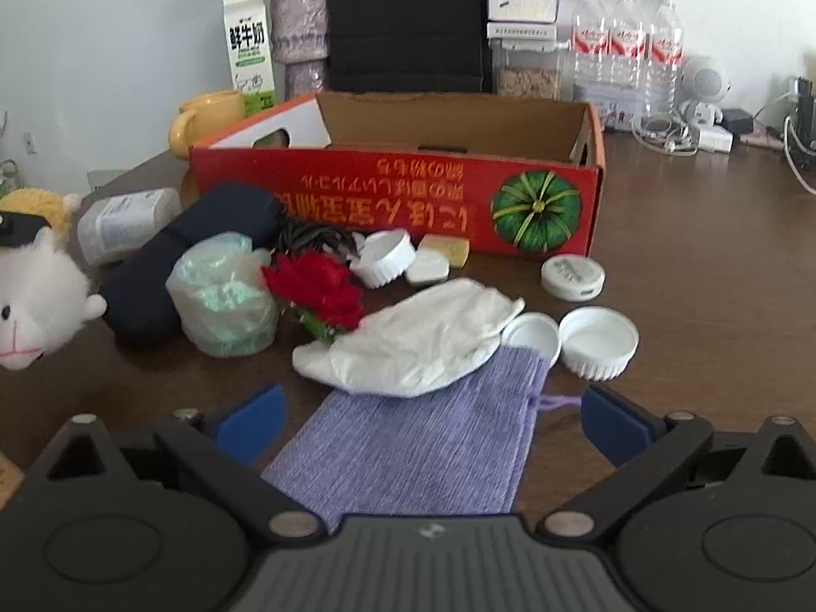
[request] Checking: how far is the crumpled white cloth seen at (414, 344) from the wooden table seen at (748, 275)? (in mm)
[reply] 261
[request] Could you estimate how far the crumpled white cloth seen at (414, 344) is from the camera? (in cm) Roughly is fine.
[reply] 22
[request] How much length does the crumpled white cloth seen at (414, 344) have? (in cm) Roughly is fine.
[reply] 11
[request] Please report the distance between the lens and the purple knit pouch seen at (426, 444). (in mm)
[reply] 189
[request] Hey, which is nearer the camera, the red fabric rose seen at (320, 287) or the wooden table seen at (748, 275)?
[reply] red fabric rose
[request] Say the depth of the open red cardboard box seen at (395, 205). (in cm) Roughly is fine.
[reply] 32
